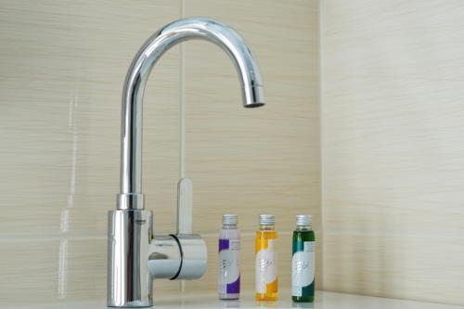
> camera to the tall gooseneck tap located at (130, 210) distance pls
It's 4.1 feet away.
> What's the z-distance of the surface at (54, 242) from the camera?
Looks like 4.3 feet.
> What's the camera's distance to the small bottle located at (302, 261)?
4.3 feet.
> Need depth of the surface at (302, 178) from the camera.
4.9 feet from the camera.
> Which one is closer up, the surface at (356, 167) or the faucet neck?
Going with the faucet neck.
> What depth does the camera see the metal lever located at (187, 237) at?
I'd say 4.2 feet.
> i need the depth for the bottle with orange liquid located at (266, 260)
Maybe 4.3 feet.
